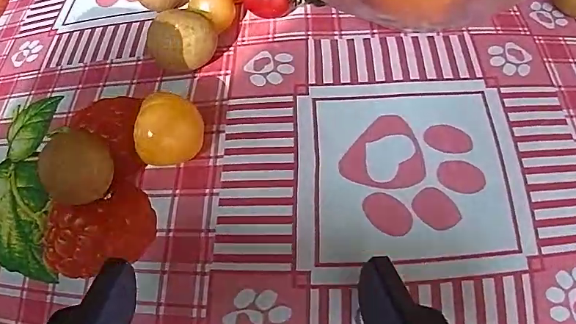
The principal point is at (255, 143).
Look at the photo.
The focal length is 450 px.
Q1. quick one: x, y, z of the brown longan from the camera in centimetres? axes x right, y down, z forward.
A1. (-5.6, 0.5, 14.2)

